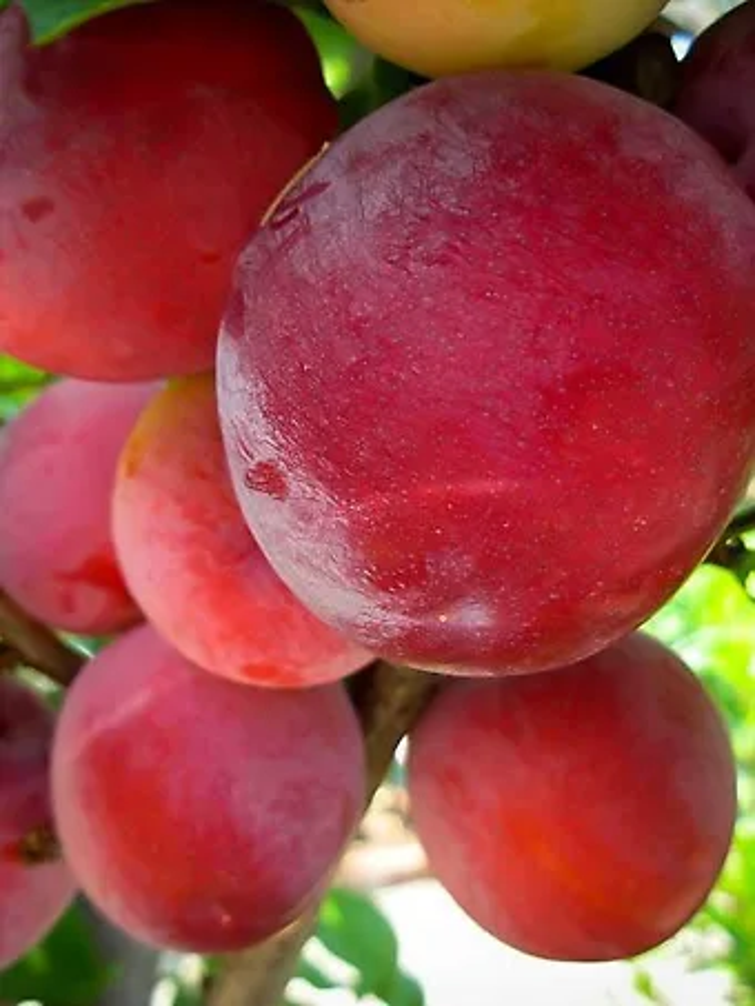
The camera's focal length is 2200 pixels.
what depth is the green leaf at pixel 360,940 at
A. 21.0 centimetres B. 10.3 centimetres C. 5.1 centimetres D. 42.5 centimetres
D. 42.5 centimetres
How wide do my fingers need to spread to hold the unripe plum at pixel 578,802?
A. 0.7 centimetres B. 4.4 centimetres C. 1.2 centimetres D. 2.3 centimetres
B. 4.4 centimetres
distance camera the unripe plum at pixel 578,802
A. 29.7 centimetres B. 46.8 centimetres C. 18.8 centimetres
A. 29.7 centimetres
